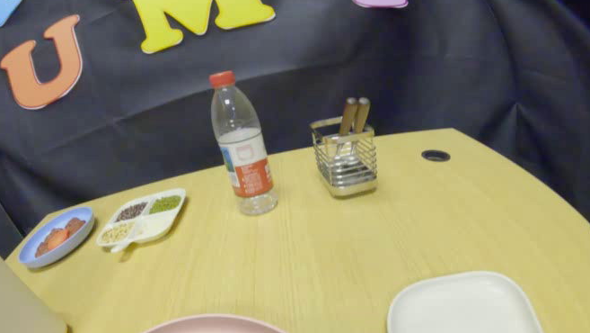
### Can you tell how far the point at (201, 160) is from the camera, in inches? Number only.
30.4

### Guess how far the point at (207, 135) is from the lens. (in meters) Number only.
0.754

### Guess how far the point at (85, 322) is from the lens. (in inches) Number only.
9.2

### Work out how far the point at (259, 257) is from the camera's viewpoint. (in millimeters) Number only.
330

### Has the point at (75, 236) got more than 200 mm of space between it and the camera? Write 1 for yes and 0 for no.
1

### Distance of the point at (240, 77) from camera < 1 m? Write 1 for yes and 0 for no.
1

